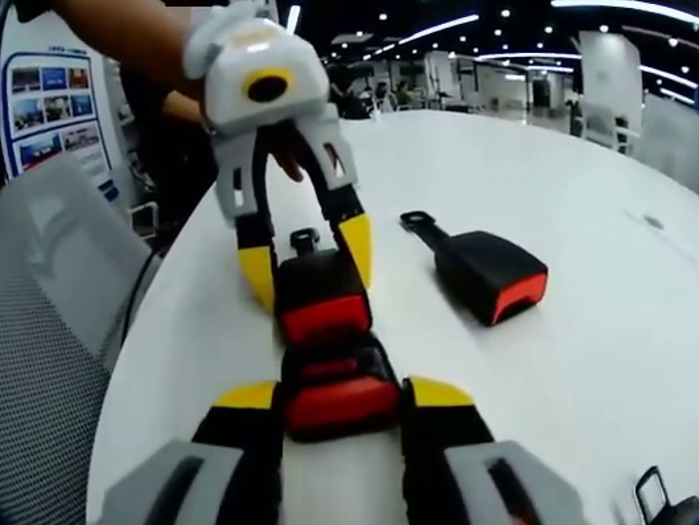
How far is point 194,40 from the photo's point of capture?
10.4 cm

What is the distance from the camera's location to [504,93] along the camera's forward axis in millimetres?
4469

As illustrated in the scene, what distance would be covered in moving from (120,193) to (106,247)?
1776mm

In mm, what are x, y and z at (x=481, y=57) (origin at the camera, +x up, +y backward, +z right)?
(4431, -4345, 2965)

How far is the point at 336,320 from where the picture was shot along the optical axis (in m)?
0.140

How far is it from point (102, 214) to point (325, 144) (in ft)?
0.877

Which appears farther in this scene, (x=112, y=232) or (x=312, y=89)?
(x=112, y=232)

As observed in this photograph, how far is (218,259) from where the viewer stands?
259mm

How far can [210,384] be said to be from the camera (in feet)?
0.449

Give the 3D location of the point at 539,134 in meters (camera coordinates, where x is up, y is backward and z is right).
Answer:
(0.423, -0.699, 0.644)

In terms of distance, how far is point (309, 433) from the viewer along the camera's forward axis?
101mm

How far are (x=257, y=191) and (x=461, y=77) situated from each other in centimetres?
661.4

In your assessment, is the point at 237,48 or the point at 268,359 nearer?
the point at 237,48

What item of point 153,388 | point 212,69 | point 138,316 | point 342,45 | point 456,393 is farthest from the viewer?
point 342,45

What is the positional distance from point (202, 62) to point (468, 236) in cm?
20.8

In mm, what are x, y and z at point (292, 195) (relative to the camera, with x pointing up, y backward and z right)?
(97, -388, -81)

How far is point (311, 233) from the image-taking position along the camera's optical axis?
263 mm

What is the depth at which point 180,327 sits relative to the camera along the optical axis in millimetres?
180

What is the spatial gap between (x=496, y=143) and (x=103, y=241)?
0.752 metres

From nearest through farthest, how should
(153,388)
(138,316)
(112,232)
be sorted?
(153,388) < (138,316) < (112,232)

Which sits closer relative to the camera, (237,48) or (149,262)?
(237,48)

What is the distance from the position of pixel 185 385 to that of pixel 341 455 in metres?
0.103

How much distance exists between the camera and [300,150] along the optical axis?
0.615ft
